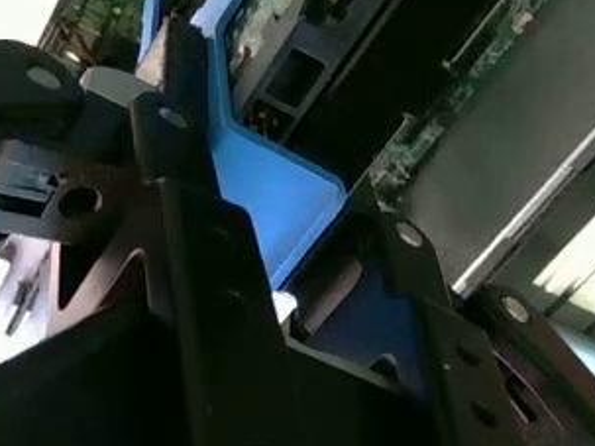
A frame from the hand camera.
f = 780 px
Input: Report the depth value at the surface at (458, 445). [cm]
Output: 8.5
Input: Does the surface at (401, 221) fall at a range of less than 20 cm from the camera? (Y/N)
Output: Y
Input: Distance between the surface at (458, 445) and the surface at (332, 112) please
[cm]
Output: 6.5
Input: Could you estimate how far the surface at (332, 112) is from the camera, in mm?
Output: 134
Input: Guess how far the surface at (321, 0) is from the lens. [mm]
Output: 125
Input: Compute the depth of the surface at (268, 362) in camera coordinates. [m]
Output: 0.079
